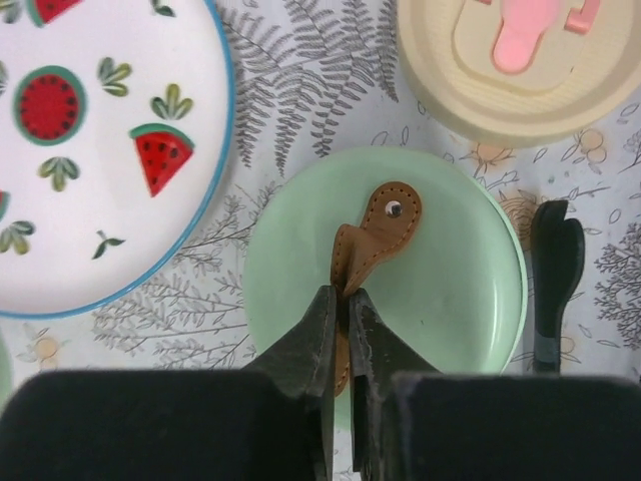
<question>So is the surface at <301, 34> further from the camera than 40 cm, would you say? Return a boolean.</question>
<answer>False</answer>
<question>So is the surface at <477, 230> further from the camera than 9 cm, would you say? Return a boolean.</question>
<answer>True</answer>
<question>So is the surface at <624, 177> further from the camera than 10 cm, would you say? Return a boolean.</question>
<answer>True</answer>
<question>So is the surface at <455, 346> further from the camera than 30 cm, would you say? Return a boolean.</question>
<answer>False</answer>
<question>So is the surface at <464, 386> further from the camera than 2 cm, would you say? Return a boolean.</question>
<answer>True</answer>
